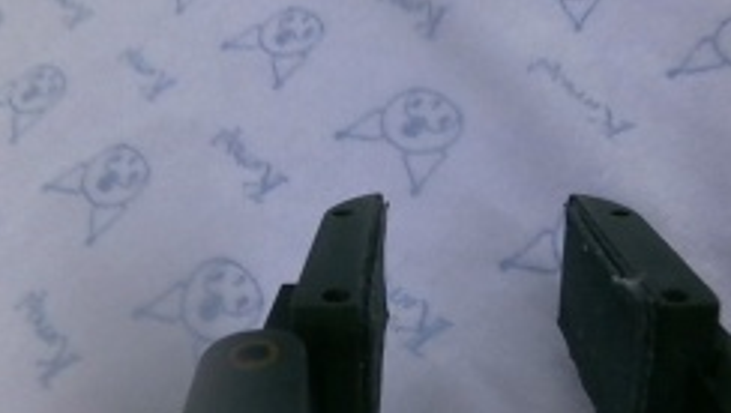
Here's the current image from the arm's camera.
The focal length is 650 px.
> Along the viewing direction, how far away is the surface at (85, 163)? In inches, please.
Seen from the camera, the surface at (85, 163) lies at a depth of 8.0 inches.
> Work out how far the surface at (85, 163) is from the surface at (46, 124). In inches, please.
The distance from the surface at (85, 163) to the surface at (46, 124) is 1.1 inches.
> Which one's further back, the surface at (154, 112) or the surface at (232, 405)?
Between the surface at (154, 112) and the surface at (232, 405), the one lying at greater depth is the surface at (154, 112).
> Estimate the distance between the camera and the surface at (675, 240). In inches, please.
The image puts the surface at (675, 240) at a depth of 4.9 inches.
